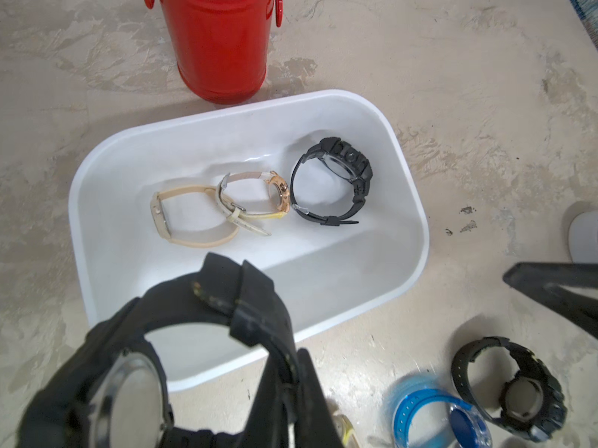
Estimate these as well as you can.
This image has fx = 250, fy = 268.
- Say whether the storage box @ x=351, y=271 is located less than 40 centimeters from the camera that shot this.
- yes
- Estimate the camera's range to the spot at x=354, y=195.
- 24.8 centimeters
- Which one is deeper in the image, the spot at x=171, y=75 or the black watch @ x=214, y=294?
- the spot at x=171, y=75
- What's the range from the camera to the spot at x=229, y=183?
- 23.2 centimeters
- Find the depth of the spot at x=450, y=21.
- 34.0 centimeters
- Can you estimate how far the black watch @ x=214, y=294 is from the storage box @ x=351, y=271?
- 19.4 centimeters
